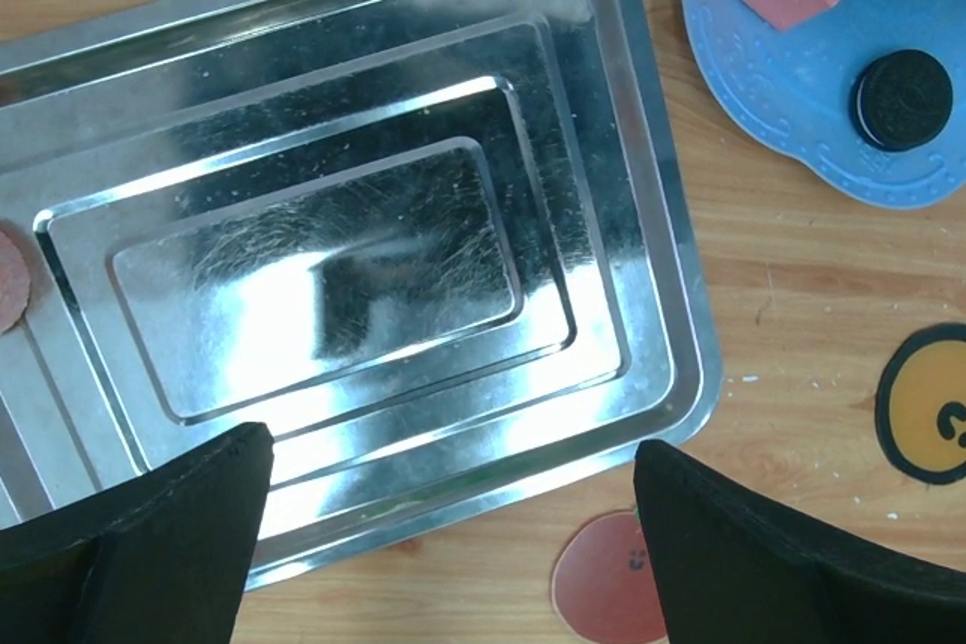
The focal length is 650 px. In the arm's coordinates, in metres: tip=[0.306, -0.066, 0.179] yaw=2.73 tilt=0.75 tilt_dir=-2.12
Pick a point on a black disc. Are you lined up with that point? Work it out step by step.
Black disc: at (900, 98)
Going straight down, the gripper lands at: (413, 361)
Gap right in the picture: about 0.227 m
Gap up in the picture: about 0.127 m
Picture right, in the arm's axes = (cos(yaw), sin(yaw)) = (cos(2.73), sin(2.73)) = (-0.916, 0.400)
Picture up, in the arm's axes = (-sin(yaw), cos(yaw)) = (-0.400, -0.916)
Move = gap right * picture right + gap up * picture up = 0.227 * (-0.916, 0.400) + 0.127 * (-0.400, -0.916) = (-0.259, -0.026) m
New position = tip + move = (0.306, -0.066) + (-0.259, -0.026) = (0.047, -0.092) m
Length of the move = sqrt((-0.259)^2 + (-0.026)^2) = 0.260 m
Lined up (within 0.02 m)? 0.260 >= 0.02, so no
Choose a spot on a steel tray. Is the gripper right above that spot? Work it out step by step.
Steel tray: at (335, 201)
Going straight down, the gripper lands at: (413, 361)
Gap right in the picture: about -0.036 m
Gap up in the picture: about 0.074 m
Picture right, in the arm's axes = (cos(yaw), sin(yaw)) = (cos(2.73), sin(2.73)) = (-0.916, 0.400)
Picture up, in the arm's axes = (-sin(yaw), cos(yaw)) = (-0.400, -0.916)
Move = gap right * picture right + gap up * picture up = -0.036 * (-0.916, 0.400) + 0.074 * (-0.400, -0.916) = (0.003, -0.082) m
New position = tip + move = (0.306, -0.066) + (0.003, -0.082) = (0.309, -0.148) m
Length of the move = sqrt(0.003^2 + (-0.082)^2) = 0.082 m
Lined up (within 0.02 m)? 0.082 >= 0.02, so no
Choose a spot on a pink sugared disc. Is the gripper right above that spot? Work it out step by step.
Pink sugared disc: at (605, 596)
Going straight down, the gripper lands at: (413, 361)
Gap right in the picture: about 0.106 m
Gap up in the picture: about -0.130 m
Picture right, in the arm's axes = (cos(yaw), sin(yaw)) = (cos(2.73), sin(2.73)) = (-0.916, 0.400)
Picture up, in the arm's axes = (-sin(yaw), cos(yaw)) = (-0.400, -0.916)
Move = gap right * picture right + gap up * picture up = 0.106 * (-0.916, 0.400) + (-0.130) * (-0.400, -0.916) = (-0.045, 0.161) m
New position = tip + move = (0.306, -0.066) + (-0.045, 0.161) = (0.261, 0.095) m
Length of the move = sqrt((-0.045)^2 + 0.161^2) = 0.167 m
Lined up (within 0.02 m)? 0.167 >= 0.02, so no
